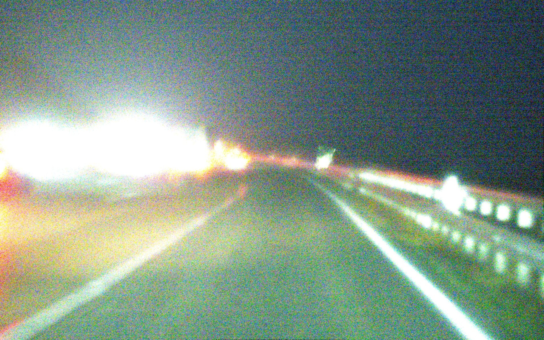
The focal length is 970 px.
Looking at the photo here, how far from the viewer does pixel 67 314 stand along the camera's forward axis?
9035 mm

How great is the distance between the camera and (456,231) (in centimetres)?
1843

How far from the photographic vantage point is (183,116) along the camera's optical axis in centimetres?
7819

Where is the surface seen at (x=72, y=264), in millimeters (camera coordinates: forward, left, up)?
(12855, 2621, -1290)

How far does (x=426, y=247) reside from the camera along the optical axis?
1668cm

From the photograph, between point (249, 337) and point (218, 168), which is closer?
point (249, 337)

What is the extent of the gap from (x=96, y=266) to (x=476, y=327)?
18.4 feet

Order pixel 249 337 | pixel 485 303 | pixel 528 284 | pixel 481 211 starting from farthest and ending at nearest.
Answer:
pixel 481 211, pixel 528 284, pixel 485 303, pixel 249 337

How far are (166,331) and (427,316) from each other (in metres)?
2.61

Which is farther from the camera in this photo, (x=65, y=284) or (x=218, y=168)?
(x=218, y=168)

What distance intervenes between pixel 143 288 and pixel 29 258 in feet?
10.4

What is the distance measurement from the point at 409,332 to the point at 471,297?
2307 millimetres

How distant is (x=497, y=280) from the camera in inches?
493

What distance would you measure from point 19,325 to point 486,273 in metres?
7.06

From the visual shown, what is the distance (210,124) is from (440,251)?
62147mm

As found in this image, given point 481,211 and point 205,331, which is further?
point 481,211

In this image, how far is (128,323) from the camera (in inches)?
341

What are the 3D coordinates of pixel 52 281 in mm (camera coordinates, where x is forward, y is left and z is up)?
(11140, 2500, -1313)

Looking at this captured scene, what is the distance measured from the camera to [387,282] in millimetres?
11865

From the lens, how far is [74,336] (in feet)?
25.9

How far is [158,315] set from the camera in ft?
30.0

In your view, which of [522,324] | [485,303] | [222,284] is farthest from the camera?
[222,284]

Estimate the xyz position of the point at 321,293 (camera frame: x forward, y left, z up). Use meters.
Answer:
(10.74, -0.56, -1.39)
